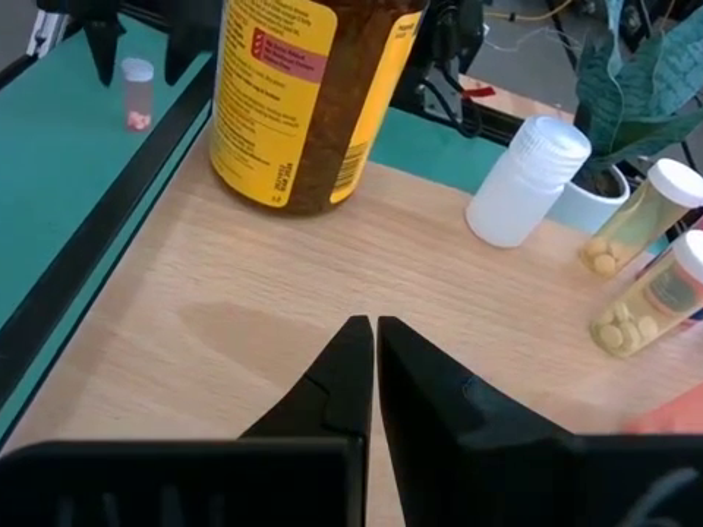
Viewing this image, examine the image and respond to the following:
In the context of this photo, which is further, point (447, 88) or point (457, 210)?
point (447, 88)

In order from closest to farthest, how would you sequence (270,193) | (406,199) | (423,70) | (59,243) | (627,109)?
(270,193) < (406,199) < (59,243) < (627,109) < (423,70)

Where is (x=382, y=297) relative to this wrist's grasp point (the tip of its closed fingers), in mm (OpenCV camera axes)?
(6, -4, 90)

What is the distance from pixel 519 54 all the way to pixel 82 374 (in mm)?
3295

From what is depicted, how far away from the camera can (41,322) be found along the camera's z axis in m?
0.118

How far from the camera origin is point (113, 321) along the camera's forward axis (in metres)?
0.157

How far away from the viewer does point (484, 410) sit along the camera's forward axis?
6.6 cm

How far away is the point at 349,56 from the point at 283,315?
3.69 inches

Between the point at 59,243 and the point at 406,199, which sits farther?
the point at 59,243

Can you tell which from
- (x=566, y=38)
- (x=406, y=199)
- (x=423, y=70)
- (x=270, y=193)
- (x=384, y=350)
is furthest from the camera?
(x=566, y=38)

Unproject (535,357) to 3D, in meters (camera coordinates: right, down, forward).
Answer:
(0.077, 0.040, 0.203)

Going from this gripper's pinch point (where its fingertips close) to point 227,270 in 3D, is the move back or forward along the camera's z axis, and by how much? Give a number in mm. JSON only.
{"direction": "forward", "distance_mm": 75}

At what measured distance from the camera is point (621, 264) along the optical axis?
0.815 feet

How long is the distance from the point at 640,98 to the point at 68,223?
0.481 m

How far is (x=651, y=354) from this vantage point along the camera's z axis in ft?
0.743

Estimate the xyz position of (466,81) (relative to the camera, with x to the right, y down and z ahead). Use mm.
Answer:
(148, -235, 616)

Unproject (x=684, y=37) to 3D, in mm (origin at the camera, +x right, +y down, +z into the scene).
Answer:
(302, -205, 435)

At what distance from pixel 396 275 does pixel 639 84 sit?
344mm

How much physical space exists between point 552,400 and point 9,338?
0.605 feet

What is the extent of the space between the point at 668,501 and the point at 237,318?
0.150 metres

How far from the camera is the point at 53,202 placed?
0.355 m

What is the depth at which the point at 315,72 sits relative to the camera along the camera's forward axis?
0.158m

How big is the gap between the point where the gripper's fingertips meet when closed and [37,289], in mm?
92

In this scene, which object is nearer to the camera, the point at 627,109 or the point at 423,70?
the point at 627,109

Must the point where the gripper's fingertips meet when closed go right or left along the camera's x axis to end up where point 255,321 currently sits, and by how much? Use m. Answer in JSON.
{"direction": "left", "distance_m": 0.042}

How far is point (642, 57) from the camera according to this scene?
15.85 inches

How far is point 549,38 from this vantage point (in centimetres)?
334.3
